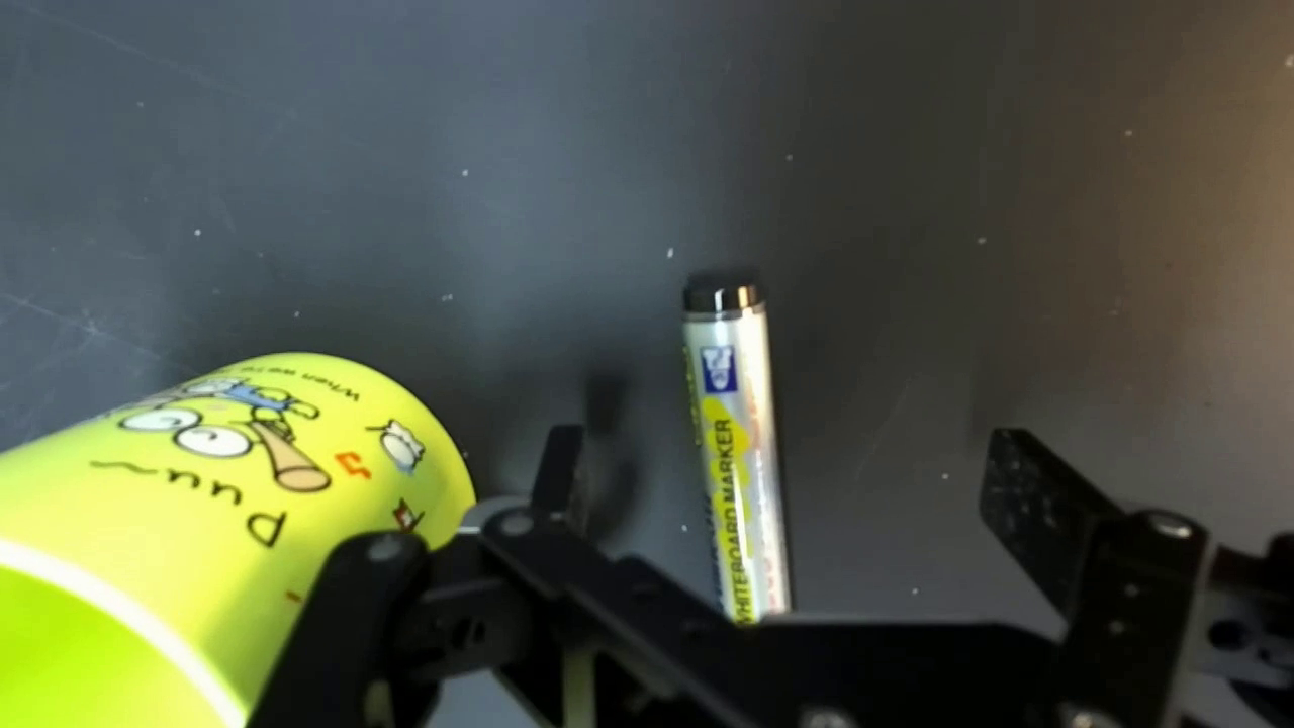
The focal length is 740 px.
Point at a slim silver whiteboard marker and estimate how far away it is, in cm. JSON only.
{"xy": [742, 434], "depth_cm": 16.5}
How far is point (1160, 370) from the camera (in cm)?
17.2
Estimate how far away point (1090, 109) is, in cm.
15.9
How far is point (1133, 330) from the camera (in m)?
0.170
